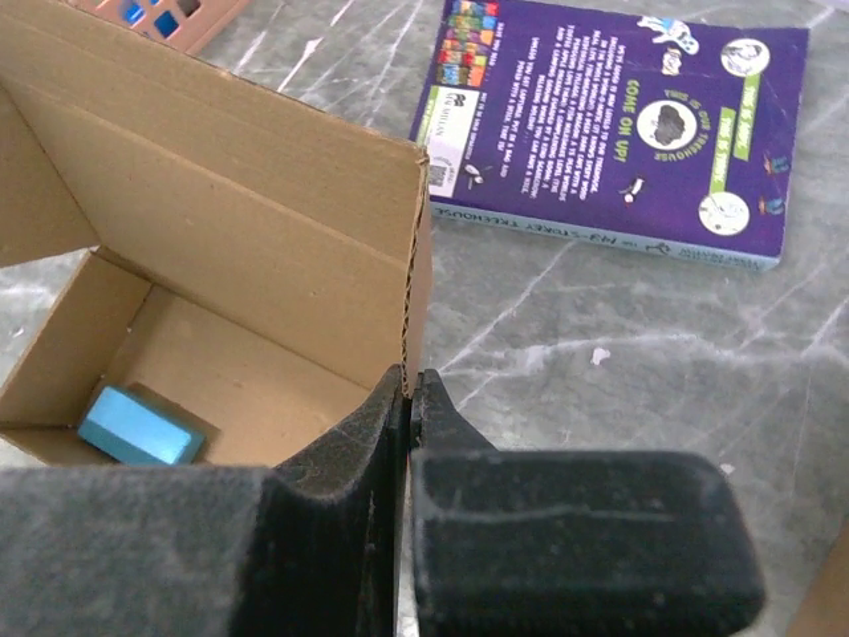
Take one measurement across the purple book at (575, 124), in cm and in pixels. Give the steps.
Real size ≈ 19.6 cm
Edges: (419, 105), (793, 151)
Size in pixels = √((793 − 419)² + (151 − 105)²) = 377 px
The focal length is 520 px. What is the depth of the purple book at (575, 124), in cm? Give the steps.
Distance = focal length × real size ÷ size in pixels = 520 × 19.6 ÷ 377 = 27.0 cm
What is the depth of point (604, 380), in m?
0.260
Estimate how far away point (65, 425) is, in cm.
27.4
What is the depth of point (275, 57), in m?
0.352
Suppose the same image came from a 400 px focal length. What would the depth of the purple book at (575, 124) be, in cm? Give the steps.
Distance = focal length × real size ÷ size in pixels = 400 × 19.6 ÷ 377 = 20.8 cm
